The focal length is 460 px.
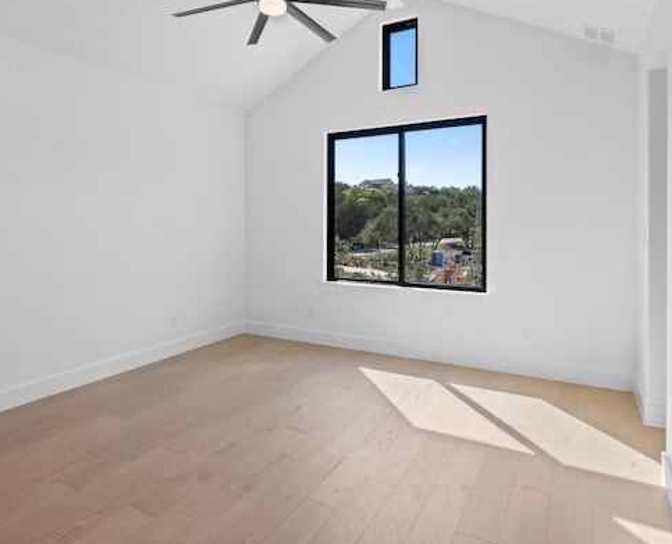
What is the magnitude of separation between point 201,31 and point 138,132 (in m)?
1.10

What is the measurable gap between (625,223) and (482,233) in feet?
3.81

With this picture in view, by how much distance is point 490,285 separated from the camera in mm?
4248

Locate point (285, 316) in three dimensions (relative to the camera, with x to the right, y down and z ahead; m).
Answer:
(-0.59, 0.53, 5.47)

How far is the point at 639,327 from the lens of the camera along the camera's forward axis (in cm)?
358

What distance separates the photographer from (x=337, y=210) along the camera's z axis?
5.24m

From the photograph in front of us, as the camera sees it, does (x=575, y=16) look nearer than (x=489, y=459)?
No

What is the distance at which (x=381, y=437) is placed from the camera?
117 inches

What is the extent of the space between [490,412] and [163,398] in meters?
2.51

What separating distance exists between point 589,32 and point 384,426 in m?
3.30

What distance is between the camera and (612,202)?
3.69 metres

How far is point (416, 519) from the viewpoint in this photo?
7.03 feet

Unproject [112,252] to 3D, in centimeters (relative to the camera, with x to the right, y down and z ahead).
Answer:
(-203, -18, 418)

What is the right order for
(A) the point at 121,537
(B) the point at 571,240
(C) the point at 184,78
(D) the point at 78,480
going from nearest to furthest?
1. (A) the point at 121,537
2. (D) the point at 78,480
3. (B) the point at 571,240
4. (C) the point at 184,78

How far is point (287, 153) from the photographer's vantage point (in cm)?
534

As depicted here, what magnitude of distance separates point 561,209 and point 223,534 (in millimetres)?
3481

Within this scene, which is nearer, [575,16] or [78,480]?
[78,480]

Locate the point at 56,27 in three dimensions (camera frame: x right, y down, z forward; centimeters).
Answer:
(-207, -181, 340)

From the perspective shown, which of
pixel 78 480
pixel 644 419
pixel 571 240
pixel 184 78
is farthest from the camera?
pixel 184 78

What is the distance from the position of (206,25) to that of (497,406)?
3.99 metres

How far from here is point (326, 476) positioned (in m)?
2.52

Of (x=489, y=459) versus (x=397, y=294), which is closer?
(x=489, y=459)

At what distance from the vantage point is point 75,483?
97.5 inches
